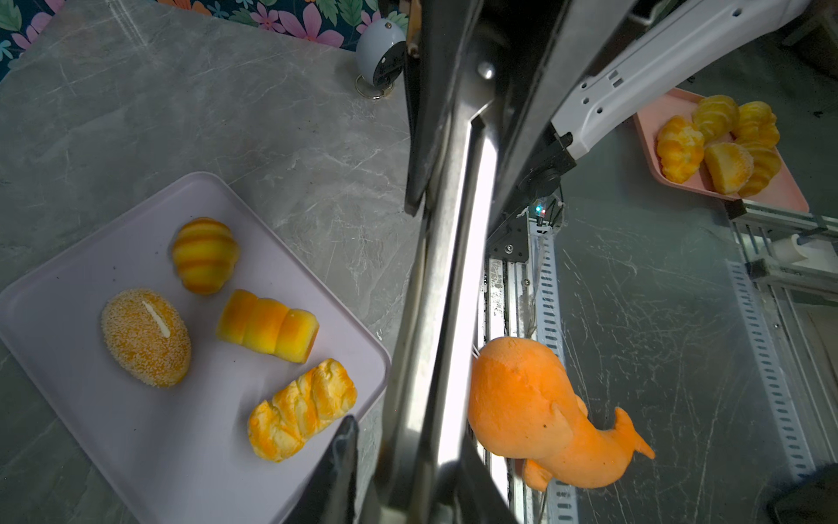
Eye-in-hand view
**So, the speckled bun or the twisted roll, which would you say is farther from the gripper's fingertips? Return JSON.**
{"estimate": "speckled bun"}

**Should the striped croissant be moved right in order to line up with the stationary gripper? Return JSON.**
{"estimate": true}

**Is 40 cm forward too far, in the sense that the gripper's fingertips would go past the striped croissant? Return JSON.**
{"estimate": true}

**In the image, to move the twisted roll to the striped croissant, is the direction down or up? Return JSON.**
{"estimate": "up"}

